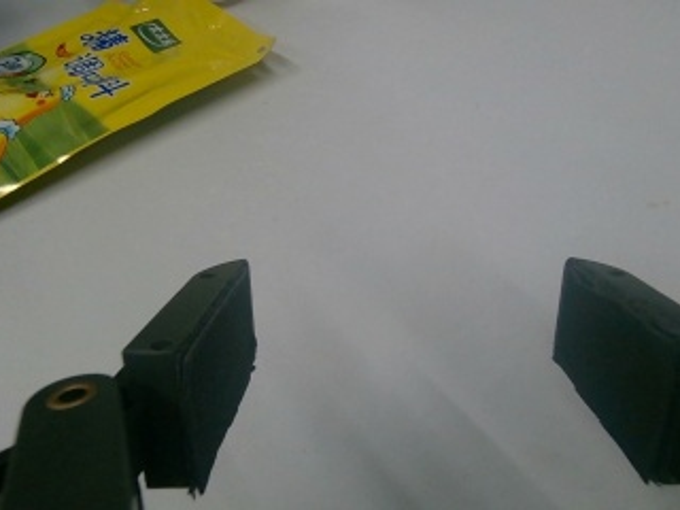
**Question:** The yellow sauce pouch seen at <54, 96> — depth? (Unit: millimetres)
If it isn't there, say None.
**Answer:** 234 mm.

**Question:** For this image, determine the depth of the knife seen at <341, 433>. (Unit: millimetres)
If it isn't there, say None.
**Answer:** None

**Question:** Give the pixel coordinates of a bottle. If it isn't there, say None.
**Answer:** None

